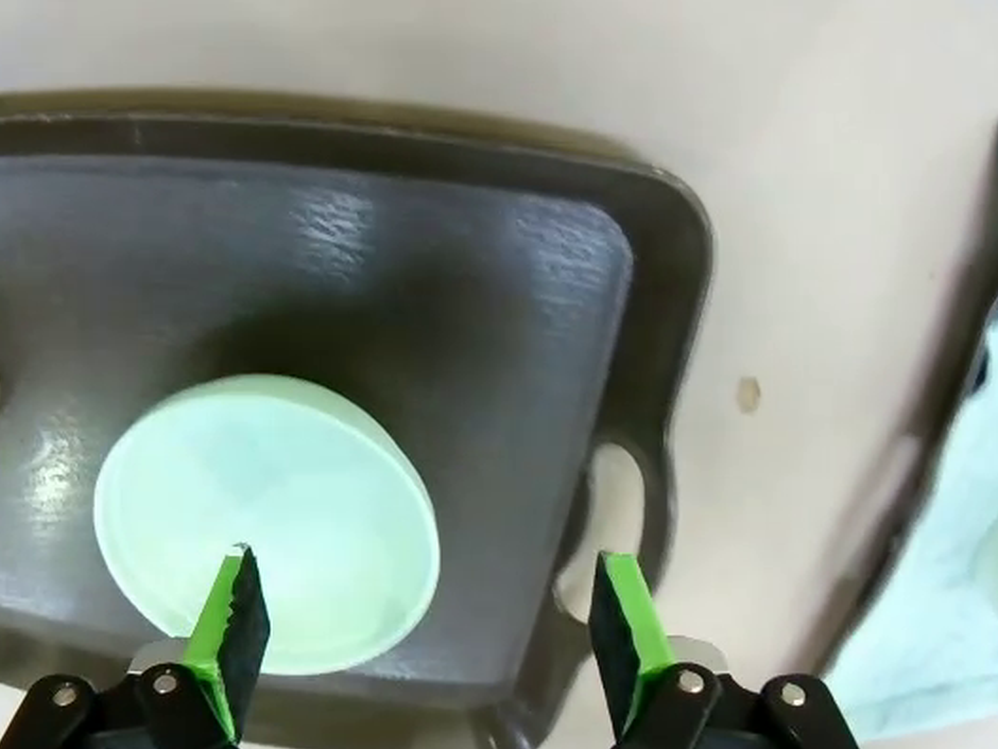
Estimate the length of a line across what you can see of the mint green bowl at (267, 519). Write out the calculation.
Physical span ~ 11.2 cm
Edges: (107, 457), (435, 584)
Apparent span = sqrt((435 - 107)**2 + (584 - 457)**2) = 352 px
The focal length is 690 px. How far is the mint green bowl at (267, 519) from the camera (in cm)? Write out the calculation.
Depth = focal length * physical span / apparent span = 690 * 11.2 / 352 = 22.0 cm
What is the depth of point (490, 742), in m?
0.32
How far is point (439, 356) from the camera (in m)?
0.24
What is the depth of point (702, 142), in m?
0.21
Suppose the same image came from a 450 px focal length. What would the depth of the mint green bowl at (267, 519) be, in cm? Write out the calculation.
Depth = focal length * physical span / apparent span = 450 * 11.2 / 352 = 14.3 cm
